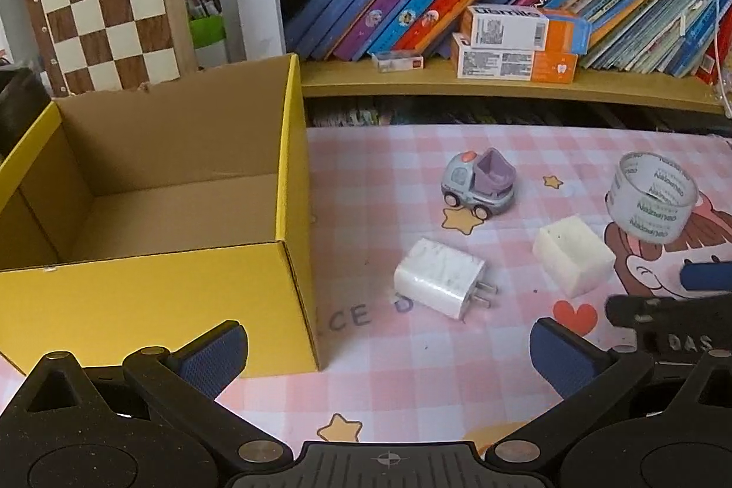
<question>Suppose a calibration error shifted a marker from the white block located at x=570, y=253 to the white charger plug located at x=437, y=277. In which direction is the shift, left or right?</question>
<answer>left</answer>
<question>To keep a tool well away from the white block located at x=570, y=253, on which side of the white charger plug should it wait, right or left in the image?</question>
<answer>left</answer>
